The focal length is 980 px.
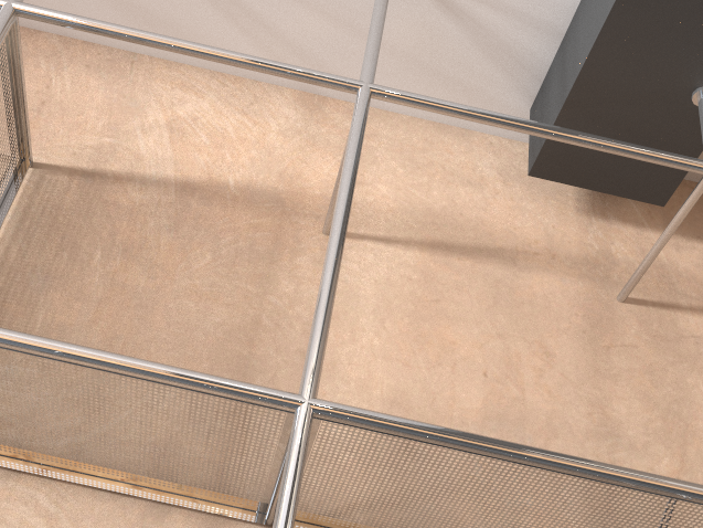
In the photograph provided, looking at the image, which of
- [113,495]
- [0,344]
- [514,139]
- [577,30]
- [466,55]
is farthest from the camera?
[514,139]

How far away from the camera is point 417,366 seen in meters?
1.68

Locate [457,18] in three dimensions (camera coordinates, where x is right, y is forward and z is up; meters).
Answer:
(0.20, 1.84, 0.46)

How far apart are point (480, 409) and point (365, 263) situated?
339 mm

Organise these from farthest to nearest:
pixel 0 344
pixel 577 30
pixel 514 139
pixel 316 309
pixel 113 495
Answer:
1. pixel 514 139
2. pixel 577 30
3. pixel 113 495
4. pixel 316 309
5. pixel 0 344

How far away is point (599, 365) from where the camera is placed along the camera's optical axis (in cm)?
176

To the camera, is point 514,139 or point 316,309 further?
point 514,139

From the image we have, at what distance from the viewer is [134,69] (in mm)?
1976

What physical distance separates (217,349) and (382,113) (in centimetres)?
68

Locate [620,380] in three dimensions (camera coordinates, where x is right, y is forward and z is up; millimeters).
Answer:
(472, 1744, -204)

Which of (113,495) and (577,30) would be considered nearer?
(113,495)

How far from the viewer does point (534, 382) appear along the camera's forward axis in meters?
1.71

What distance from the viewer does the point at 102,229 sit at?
172 cm

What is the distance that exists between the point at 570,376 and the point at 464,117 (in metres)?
0.51

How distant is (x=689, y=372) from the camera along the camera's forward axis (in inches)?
70.2

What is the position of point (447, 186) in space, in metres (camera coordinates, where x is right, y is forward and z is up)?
(0.19, 1.95, 0.15)

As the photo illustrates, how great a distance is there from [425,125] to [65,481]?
1.03 meters

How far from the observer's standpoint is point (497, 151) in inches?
79.9

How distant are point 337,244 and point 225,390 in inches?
10.7

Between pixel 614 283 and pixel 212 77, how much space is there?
896mm

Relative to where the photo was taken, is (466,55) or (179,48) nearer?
(179,48)

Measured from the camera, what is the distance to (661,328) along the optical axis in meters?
1.83

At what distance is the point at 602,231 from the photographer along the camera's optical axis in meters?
1.95
